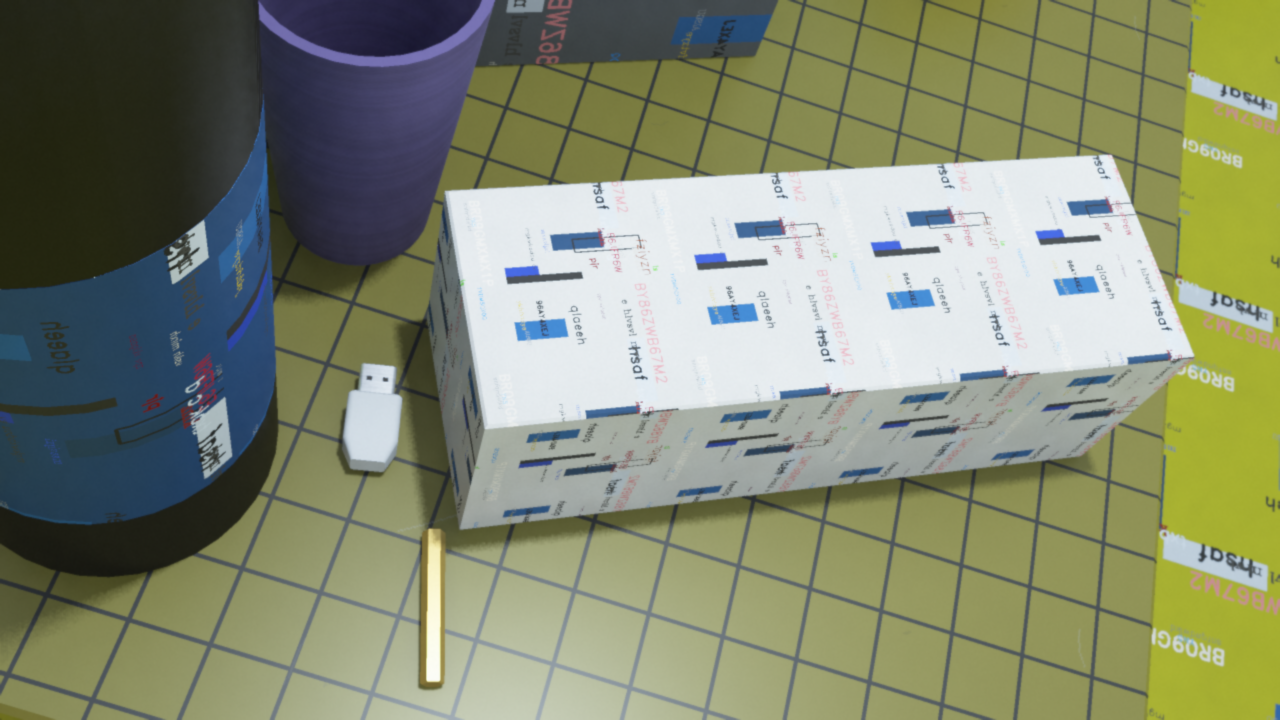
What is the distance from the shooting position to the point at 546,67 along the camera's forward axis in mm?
498

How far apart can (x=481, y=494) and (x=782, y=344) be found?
9.2 centimetres

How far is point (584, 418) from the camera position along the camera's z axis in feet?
1.177

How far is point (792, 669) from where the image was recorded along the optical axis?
414mm

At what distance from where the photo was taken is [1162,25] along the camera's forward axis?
22.47 inches

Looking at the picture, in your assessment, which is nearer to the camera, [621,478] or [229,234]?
[229,234]

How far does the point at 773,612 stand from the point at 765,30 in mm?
210

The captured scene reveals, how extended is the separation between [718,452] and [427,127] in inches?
4.71

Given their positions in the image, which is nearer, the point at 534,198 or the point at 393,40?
the point at 534,198

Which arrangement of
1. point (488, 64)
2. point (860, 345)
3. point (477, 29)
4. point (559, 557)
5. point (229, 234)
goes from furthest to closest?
point (488, 64) > point (559, 557) > point (860, 345) > point (477, 29) > point (229, 234)

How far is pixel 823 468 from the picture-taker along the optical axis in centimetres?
42.8

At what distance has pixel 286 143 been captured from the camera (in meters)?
0.393

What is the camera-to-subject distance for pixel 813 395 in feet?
1.231

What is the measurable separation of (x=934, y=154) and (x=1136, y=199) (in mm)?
78

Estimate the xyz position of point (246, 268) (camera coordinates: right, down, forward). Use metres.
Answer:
(-0.083, -0.019, 0.302)

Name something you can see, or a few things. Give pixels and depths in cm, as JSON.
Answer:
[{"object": "plug", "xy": [372, 419], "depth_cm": 41.1}]

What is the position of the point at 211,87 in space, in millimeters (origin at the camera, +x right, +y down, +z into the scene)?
(-72, -46, 241)

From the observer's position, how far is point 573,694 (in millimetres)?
397
